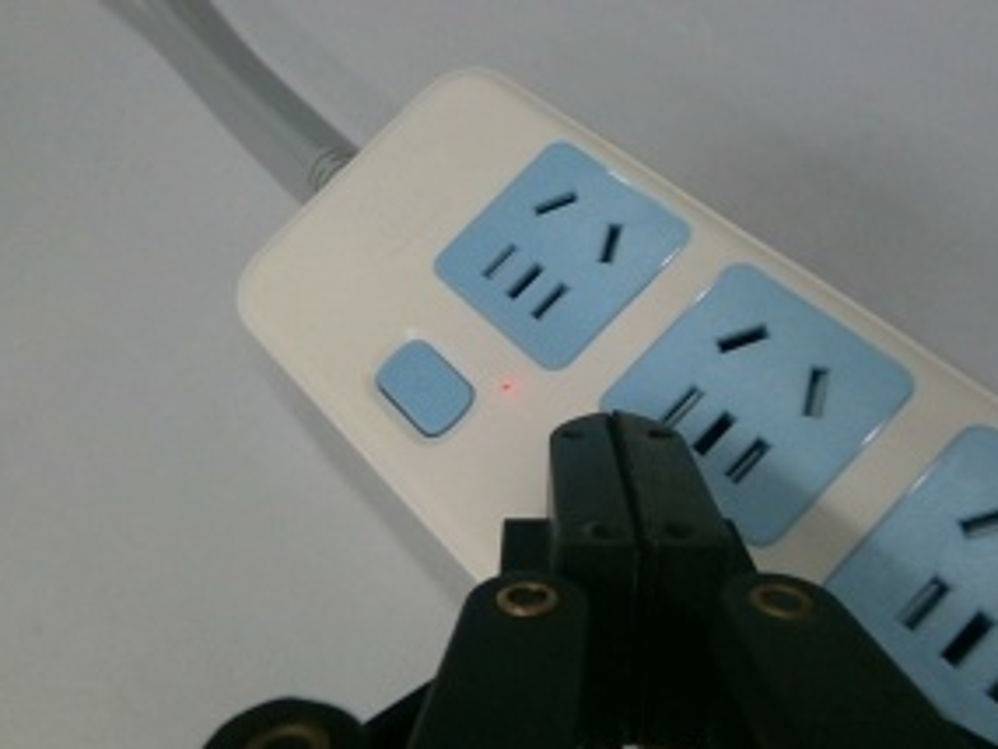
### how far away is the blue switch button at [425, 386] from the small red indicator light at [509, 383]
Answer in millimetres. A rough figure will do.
15mm

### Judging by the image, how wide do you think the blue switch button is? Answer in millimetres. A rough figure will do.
12mm

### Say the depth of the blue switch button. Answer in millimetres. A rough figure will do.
129mm

